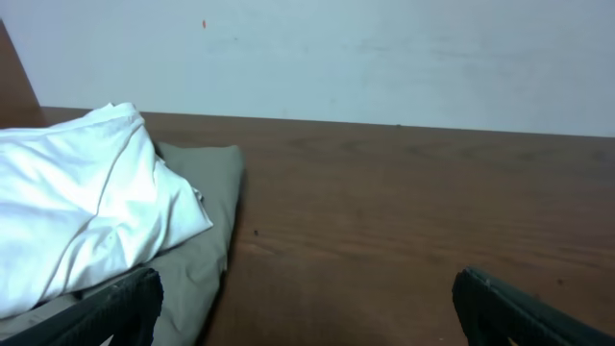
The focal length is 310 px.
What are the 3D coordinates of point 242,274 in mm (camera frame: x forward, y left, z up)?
(298, 64, -96)

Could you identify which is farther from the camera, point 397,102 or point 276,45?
point 397,102

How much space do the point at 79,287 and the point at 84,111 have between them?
1.733 feet

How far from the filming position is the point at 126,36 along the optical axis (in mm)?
543

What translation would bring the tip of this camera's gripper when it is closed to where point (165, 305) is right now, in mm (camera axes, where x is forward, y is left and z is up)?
(127, 103, -61)

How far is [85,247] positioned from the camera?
221mm

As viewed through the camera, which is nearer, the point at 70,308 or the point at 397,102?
the point at 70,308

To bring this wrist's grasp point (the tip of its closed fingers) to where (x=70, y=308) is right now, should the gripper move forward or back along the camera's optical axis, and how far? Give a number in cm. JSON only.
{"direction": "back", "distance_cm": 2.8}

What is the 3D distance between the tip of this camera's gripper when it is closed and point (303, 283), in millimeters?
209

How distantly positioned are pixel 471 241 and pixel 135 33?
61.2 cm

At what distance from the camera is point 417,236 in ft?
1.16

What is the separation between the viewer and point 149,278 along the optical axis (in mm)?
88

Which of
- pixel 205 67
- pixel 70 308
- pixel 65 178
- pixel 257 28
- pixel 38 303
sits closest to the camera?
pixel 70 308

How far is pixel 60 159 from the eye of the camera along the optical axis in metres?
0.28

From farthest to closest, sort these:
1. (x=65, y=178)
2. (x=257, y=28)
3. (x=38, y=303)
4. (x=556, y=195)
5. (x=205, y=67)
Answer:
(x=205, y=67) → (x=257, y=28) → (x=556, y=195) → (x=65, y=178) → (x=38, y=303)

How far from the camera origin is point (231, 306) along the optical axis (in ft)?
0.88

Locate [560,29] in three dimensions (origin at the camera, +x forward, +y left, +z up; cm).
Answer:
(50.3, -40.8, 23.5)

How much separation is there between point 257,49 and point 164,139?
22.1cm

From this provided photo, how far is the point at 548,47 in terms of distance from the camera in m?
0.52

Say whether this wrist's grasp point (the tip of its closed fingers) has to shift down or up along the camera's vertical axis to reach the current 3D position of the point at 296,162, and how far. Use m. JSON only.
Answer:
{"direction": "up", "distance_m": 0.050}

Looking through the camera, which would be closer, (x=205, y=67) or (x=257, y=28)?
(x=257, y=28)

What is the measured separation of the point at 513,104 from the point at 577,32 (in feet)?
0.45

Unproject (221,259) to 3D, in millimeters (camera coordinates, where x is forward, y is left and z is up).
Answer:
(276, 78, -75)

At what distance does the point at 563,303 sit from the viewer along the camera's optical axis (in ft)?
0.94

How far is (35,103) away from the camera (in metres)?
0.62

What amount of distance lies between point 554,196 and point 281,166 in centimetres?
39.0

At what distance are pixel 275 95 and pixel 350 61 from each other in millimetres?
150
